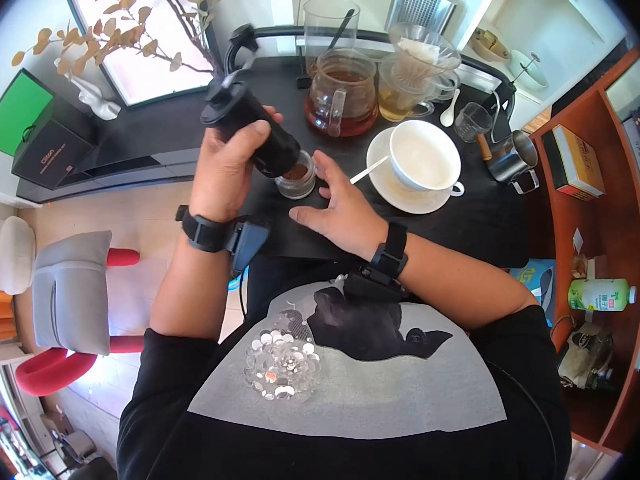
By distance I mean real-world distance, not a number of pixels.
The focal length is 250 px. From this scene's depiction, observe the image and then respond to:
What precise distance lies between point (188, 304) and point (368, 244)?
0.21 m

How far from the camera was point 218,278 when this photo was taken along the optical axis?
0.27m

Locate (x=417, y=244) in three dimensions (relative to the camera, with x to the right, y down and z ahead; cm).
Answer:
(10.6, 0.5, 25.3)

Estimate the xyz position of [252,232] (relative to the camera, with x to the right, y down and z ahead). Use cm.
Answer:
(-6.9, -0.8, 24.5)

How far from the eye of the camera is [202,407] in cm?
13.4

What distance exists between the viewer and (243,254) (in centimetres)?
26.2

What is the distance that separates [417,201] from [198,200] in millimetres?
290

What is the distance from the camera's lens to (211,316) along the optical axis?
27.9 cm

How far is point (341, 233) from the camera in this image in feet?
0.86

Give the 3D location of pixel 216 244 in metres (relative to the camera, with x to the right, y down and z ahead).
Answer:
(-0.108, 0.004, 0.243)

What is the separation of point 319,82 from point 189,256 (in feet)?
0.91

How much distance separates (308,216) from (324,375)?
0.17 m

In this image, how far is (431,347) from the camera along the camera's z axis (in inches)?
6.94

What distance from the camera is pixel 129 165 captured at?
2.592 feet

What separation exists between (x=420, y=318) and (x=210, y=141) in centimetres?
26.5

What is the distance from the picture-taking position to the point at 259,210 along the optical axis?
0.41 meters

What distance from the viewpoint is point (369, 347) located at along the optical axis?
20.2cm

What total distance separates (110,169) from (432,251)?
4.153ft
